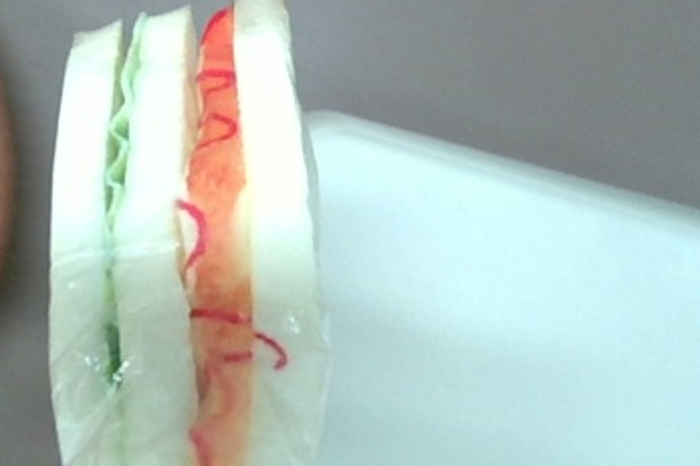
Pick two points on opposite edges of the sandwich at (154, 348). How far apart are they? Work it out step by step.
Physical size ≈ 4.5 cm
Edges: (51, 354), (325, 340)
Size in pixels = √((325 - 51)² + (354 - 340)²) = 274 px
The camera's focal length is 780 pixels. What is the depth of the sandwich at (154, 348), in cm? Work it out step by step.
Depth = focal length · physical size / size in pixels = 780 · 4.5 / 274 = 12.8 cm
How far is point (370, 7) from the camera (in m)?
0.40
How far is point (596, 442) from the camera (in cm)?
43.1
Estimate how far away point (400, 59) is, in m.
0.41
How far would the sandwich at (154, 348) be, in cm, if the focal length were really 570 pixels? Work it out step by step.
Depth = focal length · physical size / size in pixels = 570 · 4.5 / 274 = 9.4 cm
